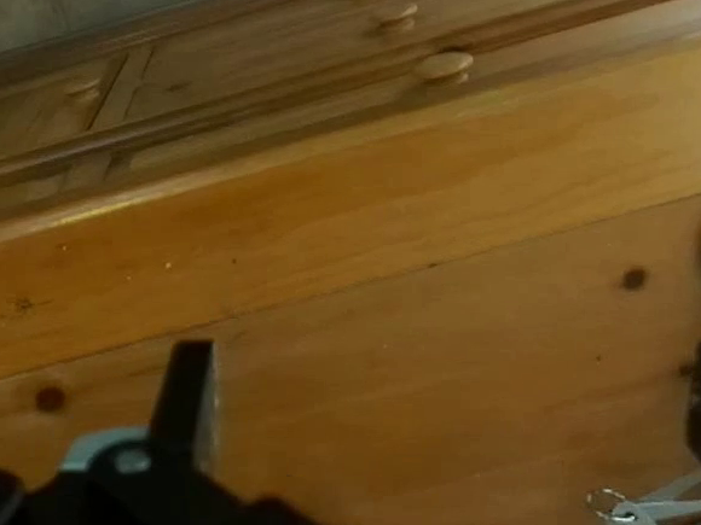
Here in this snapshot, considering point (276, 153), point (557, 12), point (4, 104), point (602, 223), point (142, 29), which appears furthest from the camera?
point (142, 29)

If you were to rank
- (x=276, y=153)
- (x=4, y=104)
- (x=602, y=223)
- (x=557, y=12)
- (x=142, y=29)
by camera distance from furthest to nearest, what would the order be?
(x=142, y=29)
(x=4, y=104)
(x=557, y=12)
(x=602, y=223)
(x=276, y=153)

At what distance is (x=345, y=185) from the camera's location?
466mm

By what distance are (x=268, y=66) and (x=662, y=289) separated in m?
0.432

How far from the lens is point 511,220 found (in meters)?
0.486

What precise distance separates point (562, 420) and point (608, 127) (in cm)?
18.8

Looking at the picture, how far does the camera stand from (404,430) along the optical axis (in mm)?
543

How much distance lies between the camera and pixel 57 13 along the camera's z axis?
1237 millimetres

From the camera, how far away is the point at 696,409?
0.165m

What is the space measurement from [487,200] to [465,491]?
0.201 m

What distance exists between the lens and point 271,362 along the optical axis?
510 millimetres

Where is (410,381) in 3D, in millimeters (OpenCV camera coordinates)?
(35, 71, 528)

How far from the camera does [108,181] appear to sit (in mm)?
475

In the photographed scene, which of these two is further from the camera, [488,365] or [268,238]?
[488,365]

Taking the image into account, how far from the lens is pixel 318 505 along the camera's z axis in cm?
56.2

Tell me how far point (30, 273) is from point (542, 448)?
0.325 m

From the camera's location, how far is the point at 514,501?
0.579 metres

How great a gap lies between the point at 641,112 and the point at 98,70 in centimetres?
72.1

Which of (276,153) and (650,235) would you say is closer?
(276,153)

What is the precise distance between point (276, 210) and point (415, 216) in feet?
0.245

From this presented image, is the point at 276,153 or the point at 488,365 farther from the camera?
the point at 488,365

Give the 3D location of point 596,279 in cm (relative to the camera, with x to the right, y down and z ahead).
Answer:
(13.8, 0.9, 51.0)

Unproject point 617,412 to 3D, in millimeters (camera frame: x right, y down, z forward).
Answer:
(162, 92, 555)
